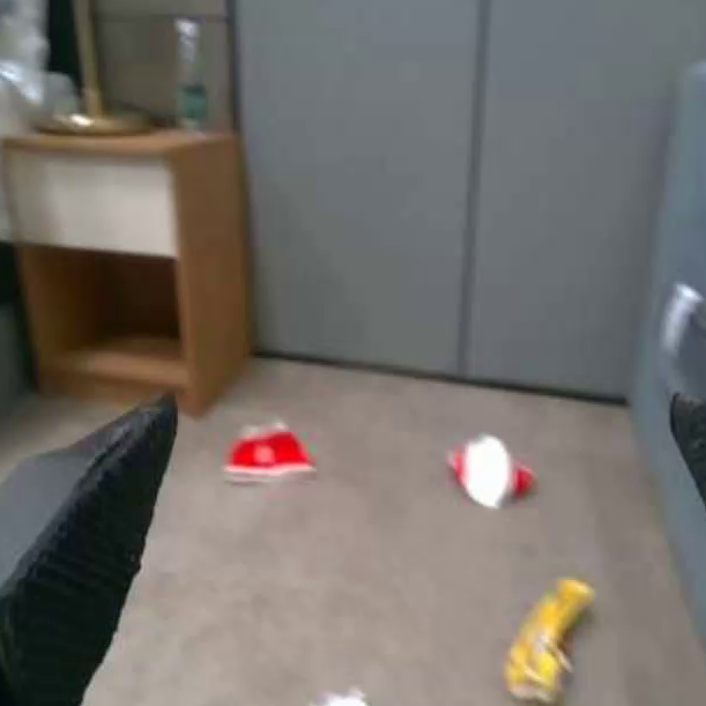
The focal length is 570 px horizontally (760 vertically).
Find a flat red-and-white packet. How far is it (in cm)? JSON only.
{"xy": [269, 456], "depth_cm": 106.9}
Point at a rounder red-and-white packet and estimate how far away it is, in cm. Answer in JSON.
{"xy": [489, 470], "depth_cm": 103.7}
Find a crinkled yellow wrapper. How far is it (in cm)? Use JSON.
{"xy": [544, 656], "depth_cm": 70.8}
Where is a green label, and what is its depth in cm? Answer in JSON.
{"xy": [190, 89], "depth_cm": 120.4}
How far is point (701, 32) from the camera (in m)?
1.071
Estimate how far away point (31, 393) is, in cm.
126.9
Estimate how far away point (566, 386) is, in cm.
136.9
